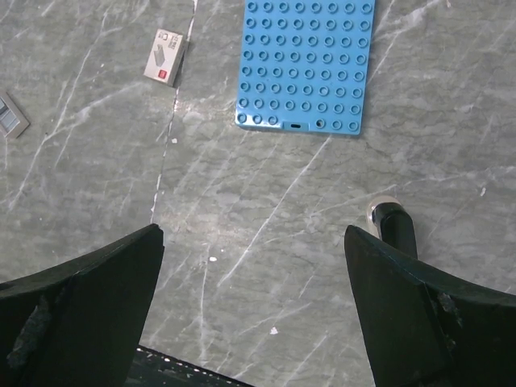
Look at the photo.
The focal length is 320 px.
Q1. What distance along the pointing axis separates the jaws from the blue studded plate at 305,56?
A1. Approx. 222 mm.

Q2. Which way is the blue studded plate at 305,56 from the fingertips, left or right, and how far?
A2. 44 mm right.

